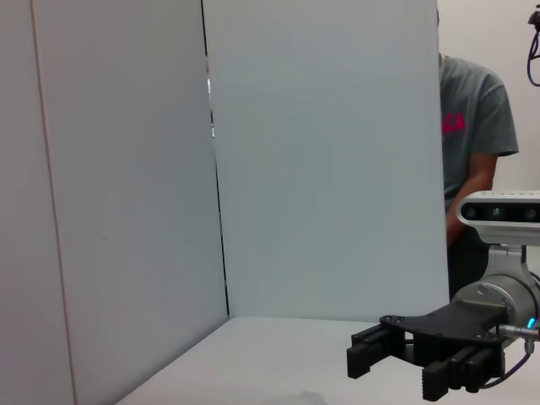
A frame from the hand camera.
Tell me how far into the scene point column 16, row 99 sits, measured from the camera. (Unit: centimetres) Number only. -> 54.6
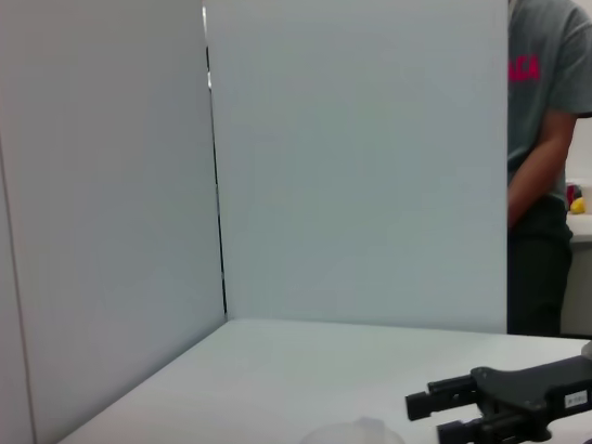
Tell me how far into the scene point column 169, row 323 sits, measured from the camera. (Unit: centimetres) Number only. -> 83.9
